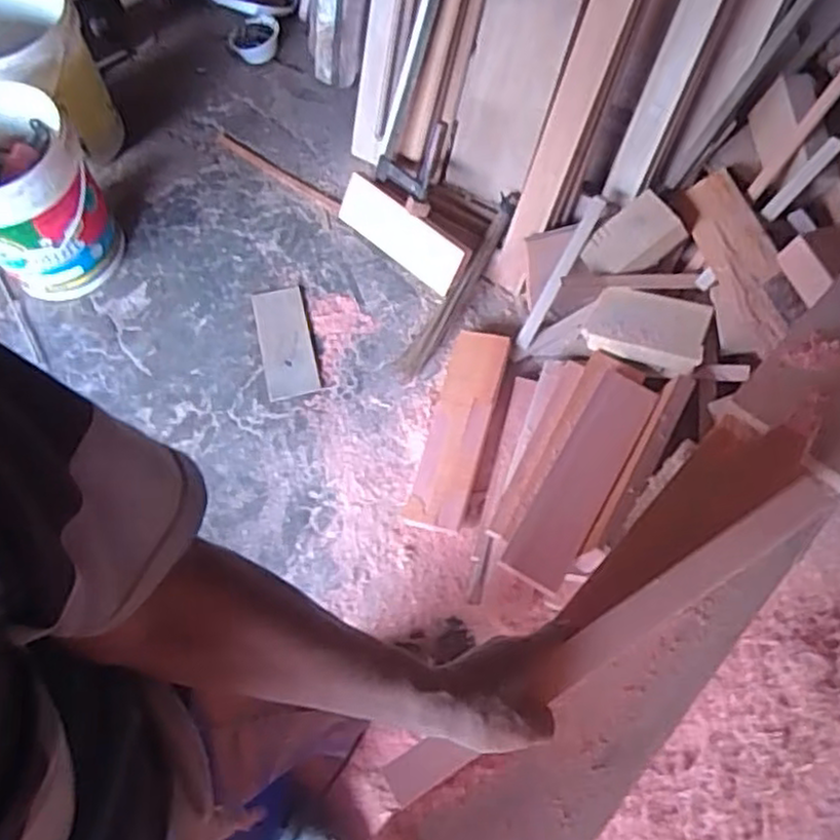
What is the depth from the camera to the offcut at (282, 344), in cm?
164.3
